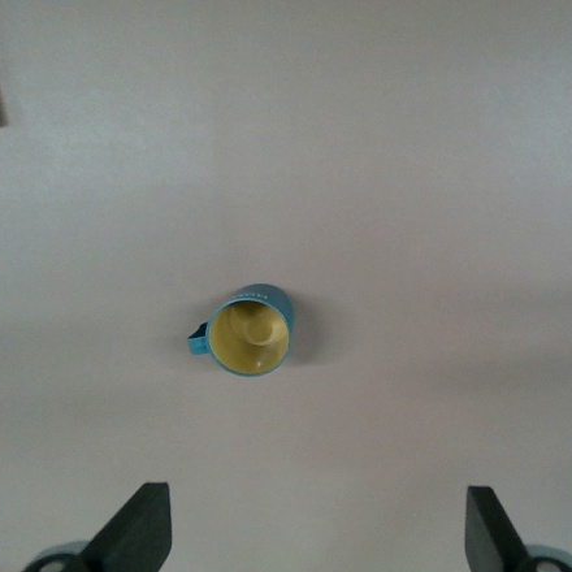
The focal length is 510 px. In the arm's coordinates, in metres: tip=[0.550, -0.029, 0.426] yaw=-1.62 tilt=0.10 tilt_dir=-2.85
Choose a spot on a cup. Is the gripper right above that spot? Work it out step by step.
Cup: at (247, 332)
Going straight down, the gripper lands at: (331, 289)
Offset right in the picture ≈ -0.099 m
Offset up in the picture ≈ -0.049 m
Picture right, in the arm's axes = (cos(yaw), sin(yaw)) = (cos(-1.62), sin(-1.62)) = (-0.049, -0.999)
Picture up, in the arm's axes = (-sin(yaw), cos(yaw)) = (0.999, -0.049)
Move = offset right * picture right + offset up * picture up = -0.099 * (-0.049, -0.999) + (-0.049) * (0.999, -0.049) = (-0.044, 0.101) m
Goal = tip + move = (0.550, -0.029) + (-0.044, 0.101) = (0.506, 0.072) m
Length of the move = sqrt((-0.044)^2 + 0.101^2) = 0.110 m
Lined up (within 0.02 m)? 0.110 >= 0.02, so no
